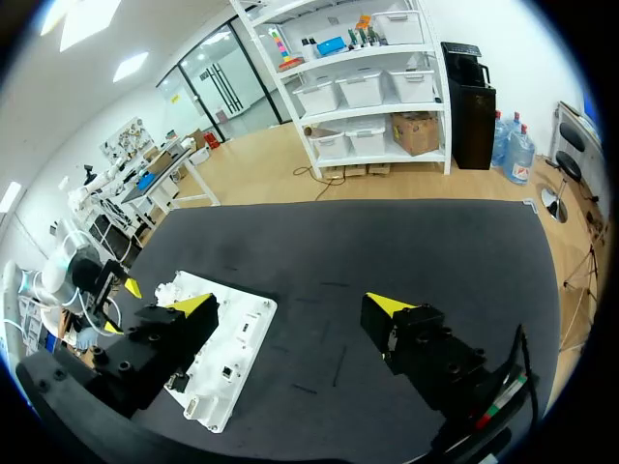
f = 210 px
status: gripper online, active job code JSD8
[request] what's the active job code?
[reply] JSD8
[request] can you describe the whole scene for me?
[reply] a black gripper with yellow tips is held over a dark grey surface, with a white panel lying on the left side. behind it there's a white shelving unit holding plastic bins and a cardboard box, next to a tall black appliance and some big blue water bottles. the room has a light wood-look floor, white walls and a glass partition at the back.
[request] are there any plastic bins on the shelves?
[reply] yes, several white ones
[request] What is the direct line distance between the point at column 167, row 196 and the table @ column 387, row 243, in mm?
[reply] 2482
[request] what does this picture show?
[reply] a robot gripper with yellow-tipped fingers is over a dark grey work surface with a white panel on it, in a bright room with shelves behind.
